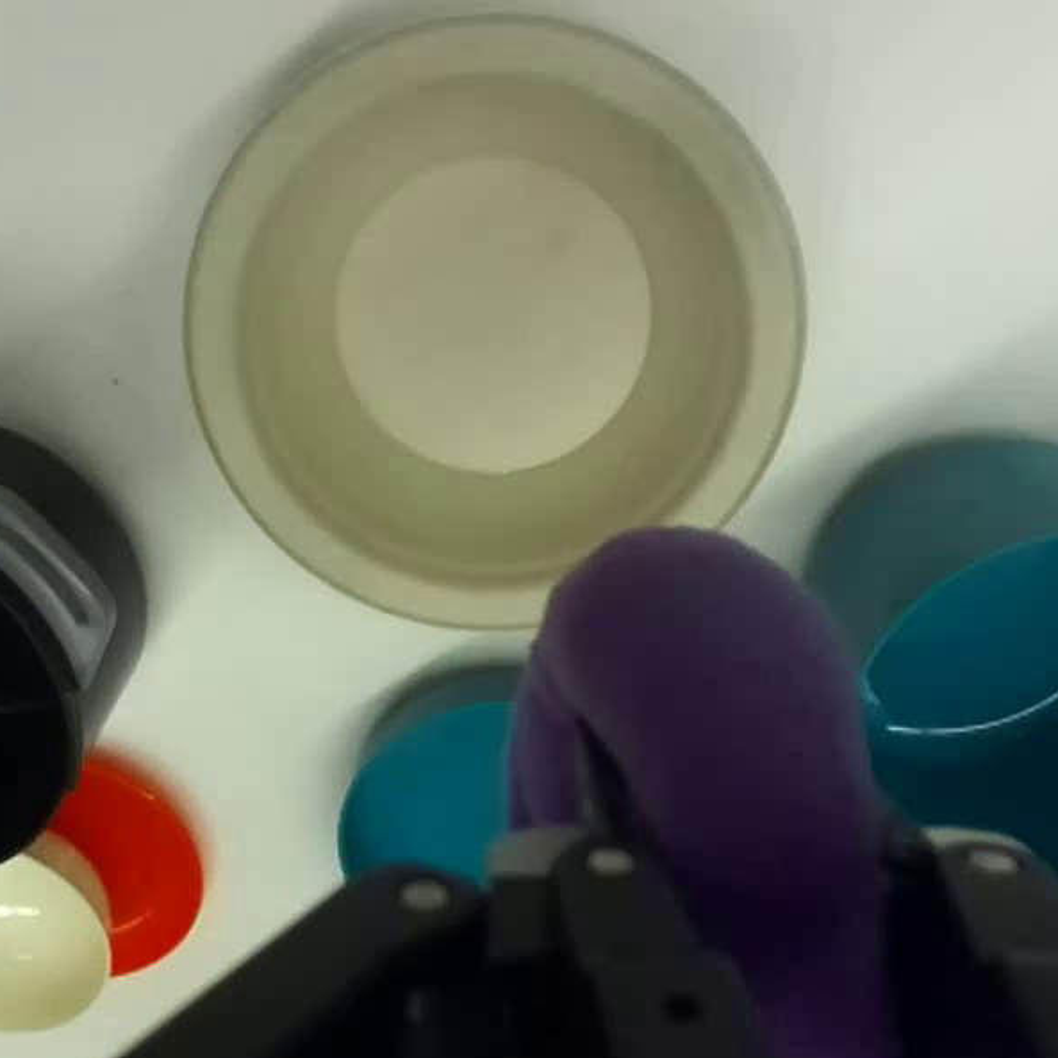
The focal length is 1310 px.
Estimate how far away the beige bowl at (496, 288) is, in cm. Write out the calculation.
Physical size ~ 16.4 cm
Opposite edges: (217, 455), (762, 166)
Size in pixels = sqrt((762 - 217)**2 + (455 - 166)**2) = 617 px
Depth = focal length * physical size / size in pixels = 1310 * 16.4 / 617 = 34.8 cm
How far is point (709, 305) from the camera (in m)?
0.352
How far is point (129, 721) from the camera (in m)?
0.435
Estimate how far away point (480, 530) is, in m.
0.386
